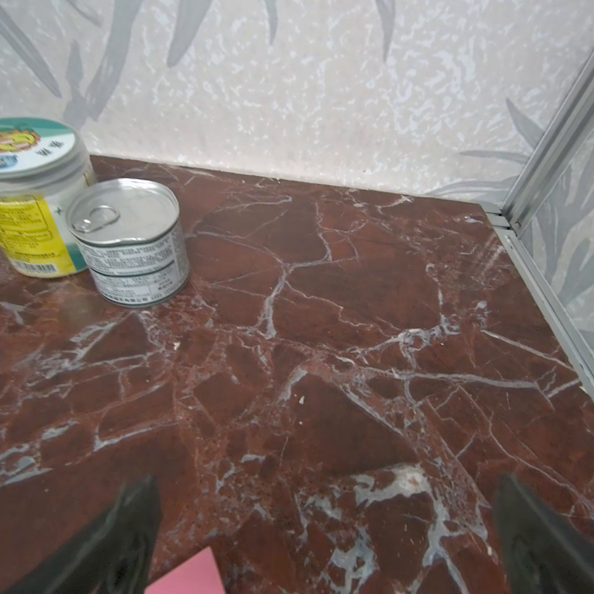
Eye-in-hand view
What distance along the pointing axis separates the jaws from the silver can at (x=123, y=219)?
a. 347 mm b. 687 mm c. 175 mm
c
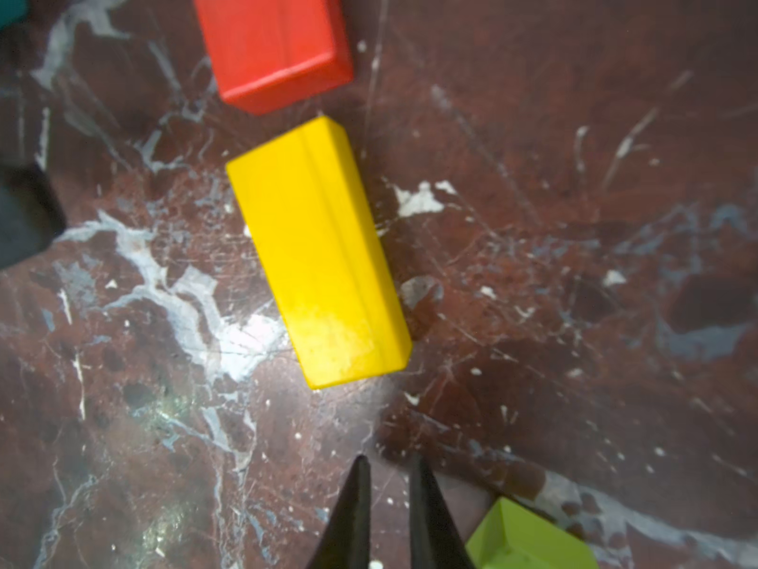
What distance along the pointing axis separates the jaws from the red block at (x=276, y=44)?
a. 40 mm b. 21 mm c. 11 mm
b
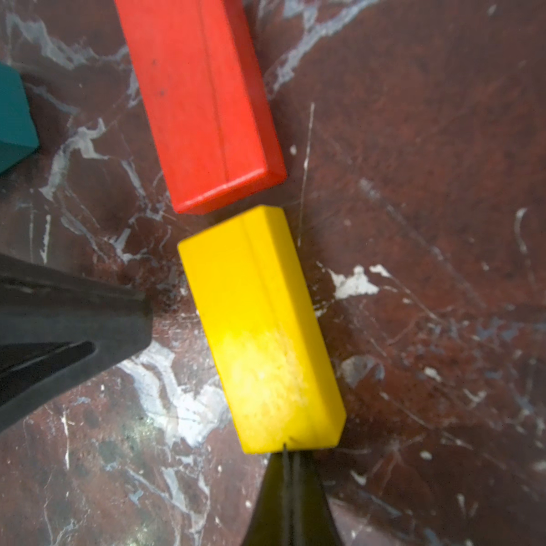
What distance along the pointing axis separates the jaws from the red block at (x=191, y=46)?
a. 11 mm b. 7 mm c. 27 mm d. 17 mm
c
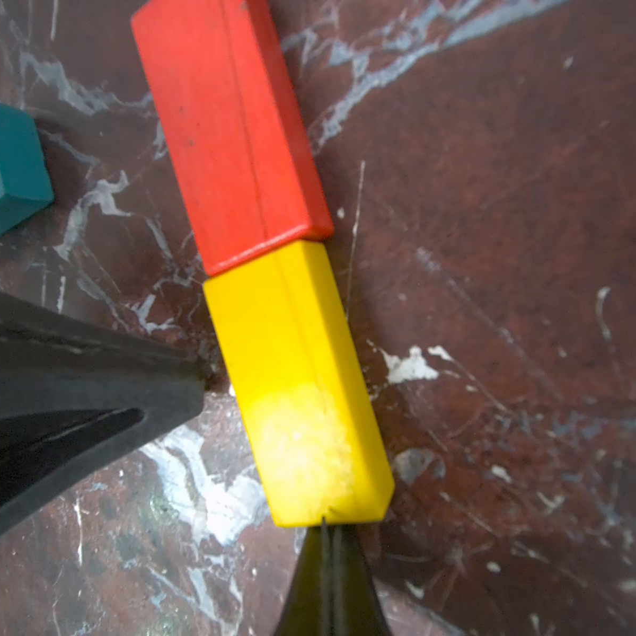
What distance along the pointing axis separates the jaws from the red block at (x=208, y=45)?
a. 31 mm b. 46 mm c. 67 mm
a
